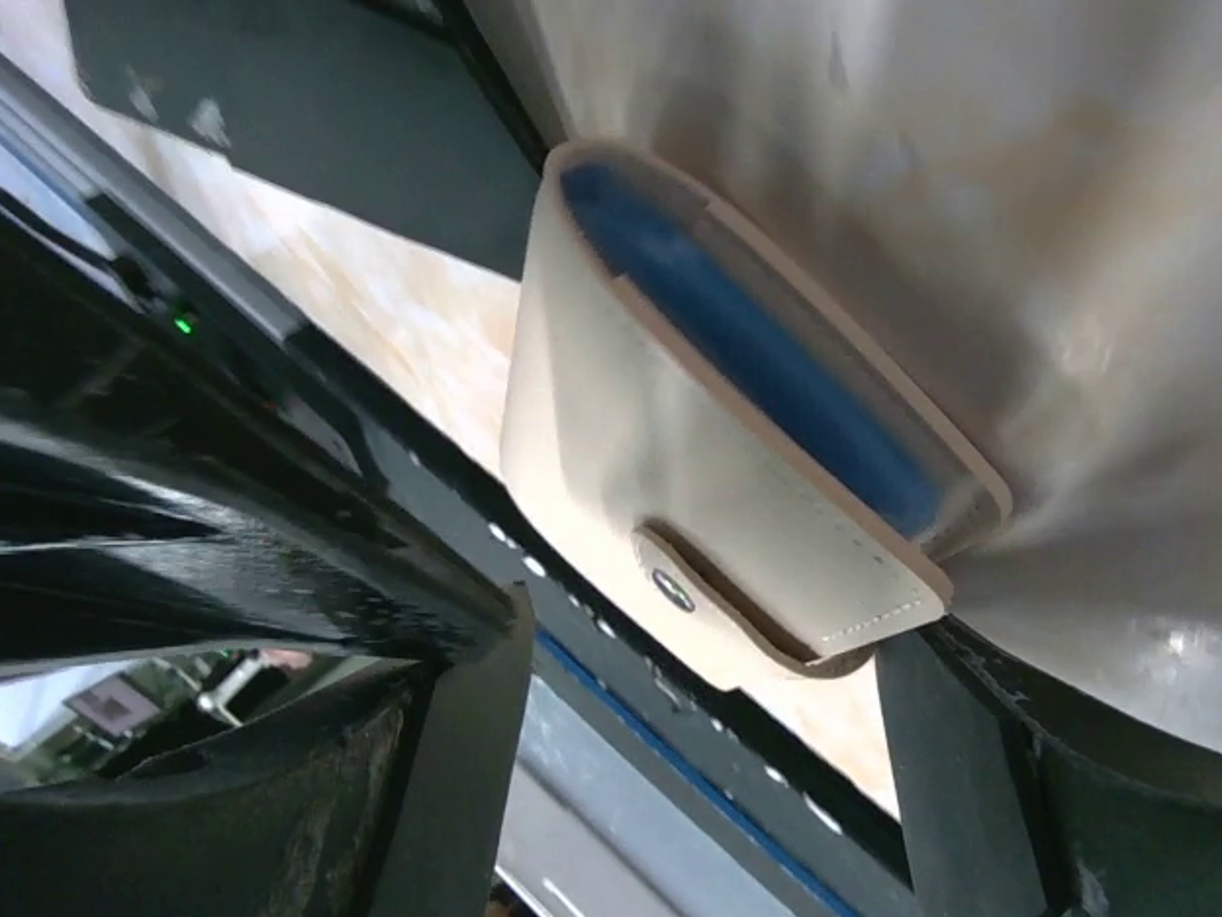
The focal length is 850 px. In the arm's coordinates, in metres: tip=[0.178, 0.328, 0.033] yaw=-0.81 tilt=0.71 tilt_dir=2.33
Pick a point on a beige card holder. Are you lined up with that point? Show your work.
Beige card holder: at (709, 528)
Where the gripper would land if it went straight down: (702, 593)
Error right in the picture ≈ 0.006 m
Error up in the picture ≈ 0.028 m
Picture right, in the arm's axes = (cos(yaw), sin(yaw)) = (cos(-0.81), sin(-0.81)) = (0.689, -0.724)
Picture up, in the arm's axes = (-sin(yaw), cos(yaw)) = (0.724, 0.689)
Move = error right · picture right + error up · picture up = 0.006 · (0.689, -0.724) + 0.028 · (0.724, 0.689) = (0.024, 0.015) m
Target = tip + move = (0.178, 0.328) + (0.024, 0.015) = (0.202, 0.343) m
Distance to move = √(0.024² + 0.015²) = 0.028 m
Lined up (within 0.02 m)? 0.028 ≥ 0.02, so no
